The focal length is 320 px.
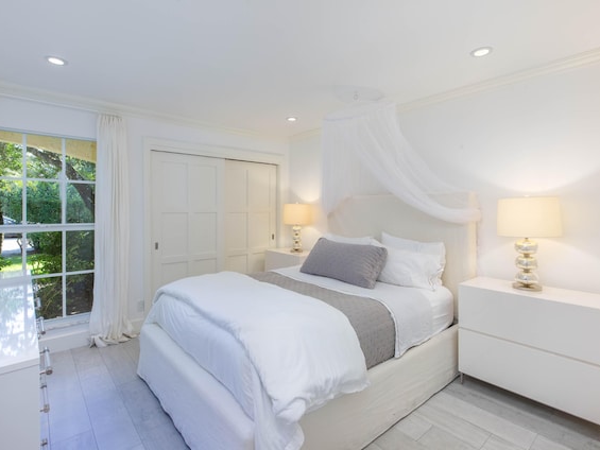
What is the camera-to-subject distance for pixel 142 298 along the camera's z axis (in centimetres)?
351

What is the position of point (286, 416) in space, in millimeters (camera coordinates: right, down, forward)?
(-60, 805, 1359)

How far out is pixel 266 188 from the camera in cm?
463

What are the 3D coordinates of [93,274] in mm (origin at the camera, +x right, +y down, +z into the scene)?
(-2098, 502, 3244)

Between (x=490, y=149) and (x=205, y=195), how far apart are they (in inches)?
120

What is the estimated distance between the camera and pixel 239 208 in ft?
14.3

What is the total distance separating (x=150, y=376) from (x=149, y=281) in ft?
4.50

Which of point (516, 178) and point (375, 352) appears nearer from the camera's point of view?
point (375, 352)

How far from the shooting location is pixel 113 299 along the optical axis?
10.5 feet

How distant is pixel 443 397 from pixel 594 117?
2247 mm

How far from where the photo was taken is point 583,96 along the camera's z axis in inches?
92.0

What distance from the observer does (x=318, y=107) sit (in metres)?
3.34

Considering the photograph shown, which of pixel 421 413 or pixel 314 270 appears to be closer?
pixel 421 413

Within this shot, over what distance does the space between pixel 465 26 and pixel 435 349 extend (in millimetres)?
2137

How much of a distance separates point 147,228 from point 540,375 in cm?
364

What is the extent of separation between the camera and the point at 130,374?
104 inches

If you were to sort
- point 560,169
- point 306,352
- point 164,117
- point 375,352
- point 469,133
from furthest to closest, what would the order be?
point 164,117
point 469,133
point 560,169
point 375,352
point 306,352

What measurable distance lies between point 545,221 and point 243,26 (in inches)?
90.8

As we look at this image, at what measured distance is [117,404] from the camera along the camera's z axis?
223cm

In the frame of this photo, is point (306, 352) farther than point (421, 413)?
No

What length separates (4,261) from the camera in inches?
112

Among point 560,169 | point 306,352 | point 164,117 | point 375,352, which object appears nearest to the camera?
point 306,352

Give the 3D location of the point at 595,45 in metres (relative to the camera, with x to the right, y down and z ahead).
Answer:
(1.92, -1.17, 2.16)
